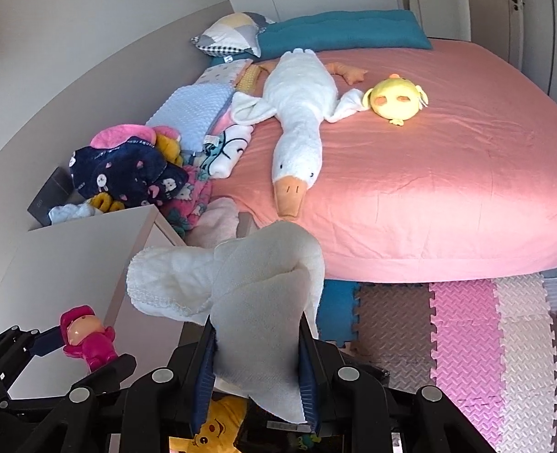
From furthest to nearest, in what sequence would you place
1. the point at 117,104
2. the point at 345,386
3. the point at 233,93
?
the point at 233,93 → the point at 117,104 → the point at 345,386

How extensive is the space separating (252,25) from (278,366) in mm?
1995

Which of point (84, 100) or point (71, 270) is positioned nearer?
point (71, 270)

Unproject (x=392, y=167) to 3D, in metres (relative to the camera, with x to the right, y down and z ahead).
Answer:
(0.321, -0.170, 0.731)

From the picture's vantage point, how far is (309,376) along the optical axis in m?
0.08

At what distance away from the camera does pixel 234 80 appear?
48.72 inches

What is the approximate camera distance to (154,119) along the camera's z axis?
35.39 inches

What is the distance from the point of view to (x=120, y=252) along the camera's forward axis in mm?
351

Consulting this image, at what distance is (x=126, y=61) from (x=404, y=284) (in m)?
1.43

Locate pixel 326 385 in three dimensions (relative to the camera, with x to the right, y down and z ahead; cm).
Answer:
(1.5, 4.6, 7.3)

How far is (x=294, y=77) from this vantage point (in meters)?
0.90

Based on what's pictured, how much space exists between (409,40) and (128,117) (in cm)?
160.7

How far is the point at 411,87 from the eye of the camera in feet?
2.62

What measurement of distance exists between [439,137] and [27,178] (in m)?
1.23

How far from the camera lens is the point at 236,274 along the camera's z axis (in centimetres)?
11.9

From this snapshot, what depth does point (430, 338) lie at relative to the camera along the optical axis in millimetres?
815

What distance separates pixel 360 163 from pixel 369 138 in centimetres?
12.9

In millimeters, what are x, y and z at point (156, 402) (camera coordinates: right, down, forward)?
(-32, 47, 59)

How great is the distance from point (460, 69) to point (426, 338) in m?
1.30

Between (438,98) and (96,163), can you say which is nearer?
(96,163)

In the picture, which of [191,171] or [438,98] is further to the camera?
[438,98]

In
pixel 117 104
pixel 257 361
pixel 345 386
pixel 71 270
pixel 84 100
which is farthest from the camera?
pixel 117 104

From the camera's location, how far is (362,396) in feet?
0.21
